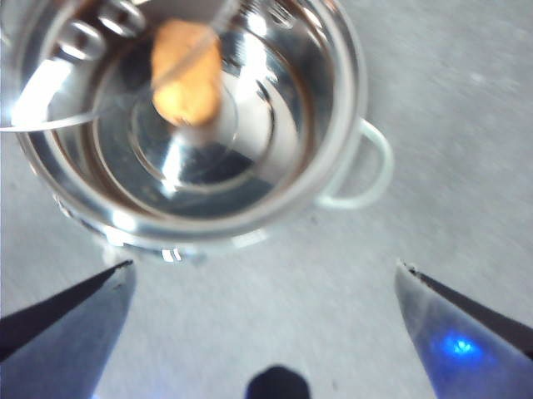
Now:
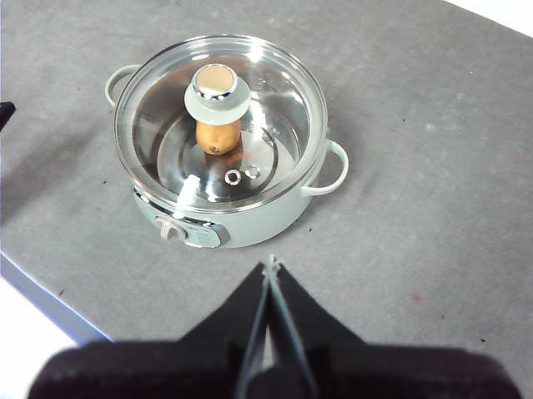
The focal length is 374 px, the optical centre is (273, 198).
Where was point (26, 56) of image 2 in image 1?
out of view
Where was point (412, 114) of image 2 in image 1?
[457, 56]
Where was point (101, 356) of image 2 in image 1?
on the gripper
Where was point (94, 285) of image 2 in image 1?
[18, 301]
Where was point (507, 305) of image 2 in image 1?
out of view
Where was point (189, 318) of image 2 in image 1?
[154, 344]
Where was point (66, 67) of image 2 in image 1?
out of view
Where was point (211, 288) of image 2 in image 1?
[183, 302]
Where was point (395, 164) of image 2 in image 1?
[428, 130]
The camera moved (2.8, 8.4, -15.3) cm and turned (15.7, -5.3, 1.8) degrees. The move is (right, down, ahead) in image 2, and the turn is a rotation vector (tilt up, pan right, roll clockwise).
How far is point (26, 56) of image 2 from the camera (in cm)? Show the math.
Same point in image 1: out of view, so can't triangulate
Estimated depth ≈ 63.1 cm
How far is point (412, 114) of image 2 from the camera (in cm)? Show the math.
Same point in image 1: (457, 56)
Lens distortion: small
Corrected for the turn = (457, 56) rotated by (-15.7, 5.3, -1.8) degrees = (485, 155)
Parallax in x = 485 - 412 = 73 px
Pixels from centre = 485 - 273 = 212 px
Depth = (focal length · move right - pixels from centre · move ahead) / parallax = (374 · 2.8 - 212 · (-15.3)) / 73 = (1047.2 - (-3243.6)) / 73 = 4290.8 / 73 = 58.8 cm
